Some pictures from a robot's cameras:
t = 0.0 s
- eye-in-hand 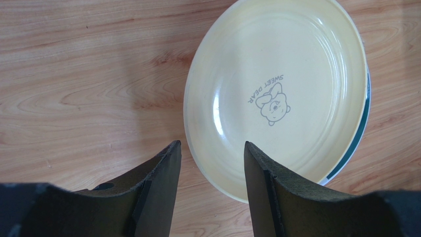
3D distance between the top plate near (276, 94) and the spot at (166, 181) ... 156 mm
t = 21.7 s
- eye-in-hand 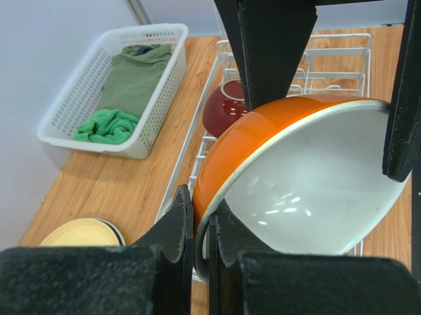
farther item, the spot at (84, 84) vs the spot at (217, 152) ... The spot at (84, 84)
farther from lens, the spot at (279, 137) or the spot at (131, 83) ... The spot at (131, 83)
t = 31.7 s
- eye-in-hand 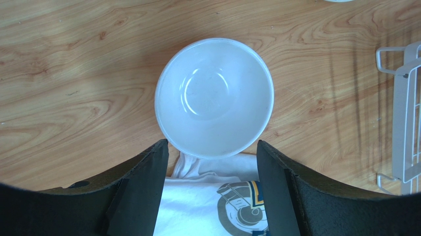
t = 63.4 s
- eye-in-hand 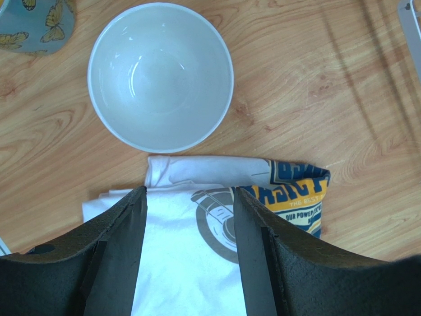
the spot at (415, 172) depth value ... 351 mm
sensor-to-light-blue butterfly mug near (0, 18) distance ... 185 mm
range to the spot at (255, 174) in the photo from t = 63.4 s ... 326 mm
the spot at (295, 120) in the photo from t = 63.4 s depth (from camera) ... 328 mm
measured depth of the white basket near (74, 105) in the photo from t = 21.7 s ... 666 mm
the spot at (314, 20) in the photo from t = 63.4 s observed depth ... 307 mm
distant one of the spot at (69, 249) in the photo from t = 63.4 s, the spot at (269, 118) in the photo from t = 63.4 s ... The spot at (269, 118) in the photo from t = 63.4 s
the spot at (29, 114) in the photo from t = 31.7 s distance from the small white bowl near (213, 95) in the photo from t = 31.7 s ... 189 mm
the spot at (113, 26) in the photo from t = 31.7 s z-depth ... 210 mm
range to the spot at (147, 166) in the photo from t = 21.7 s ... 602 mm
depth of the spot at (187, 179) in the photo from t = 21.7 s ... 557 mm
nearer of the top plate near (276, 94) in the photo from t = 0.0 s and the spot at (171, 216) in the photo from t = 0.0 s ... The spot at (171, 216) in the photo from t = 0.0 s
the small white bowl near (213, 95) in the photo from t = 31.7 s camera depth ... 243 mm
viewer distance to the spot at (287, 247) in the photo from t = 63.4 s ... 78 mm
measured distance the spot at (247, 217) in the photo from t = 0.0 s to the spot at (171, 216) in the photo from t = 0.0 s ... 166 mm
